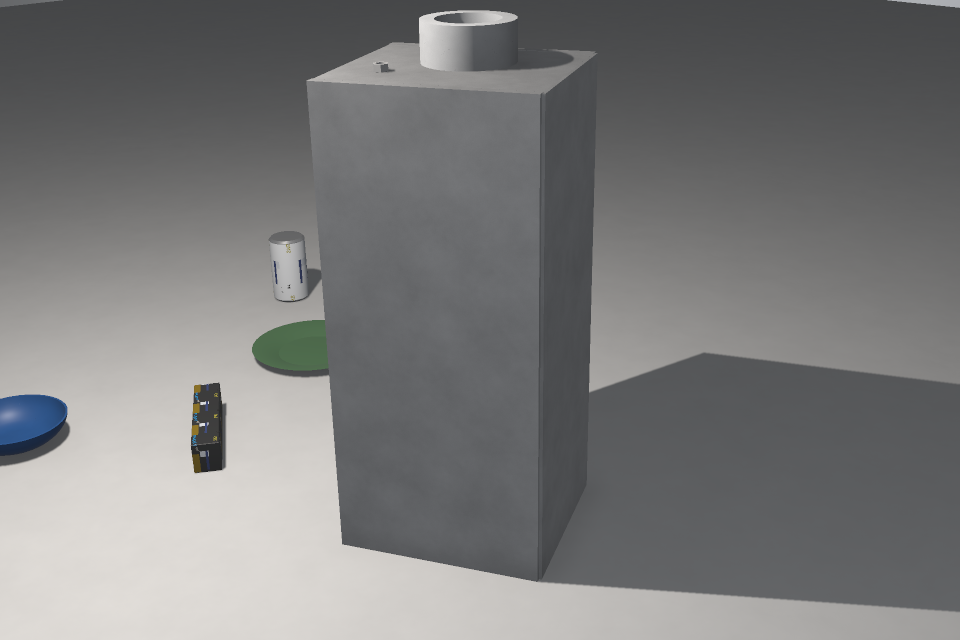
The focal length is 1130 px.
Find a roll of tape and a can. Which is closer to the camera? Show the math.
Roll of tape: at (468, 40), depth ~ 120.4 cm
Can: at (289, 266), depth ~ 210.7 cm
Comparison: 120.4 < 210.7
Answer: roll of tape
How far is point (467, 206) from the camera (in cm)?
118.1
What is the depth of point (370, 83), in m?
1.167
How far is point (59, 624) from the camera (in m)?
1.283
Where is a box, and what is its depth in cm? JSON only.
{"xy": [207, 428], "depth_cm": 160.3}
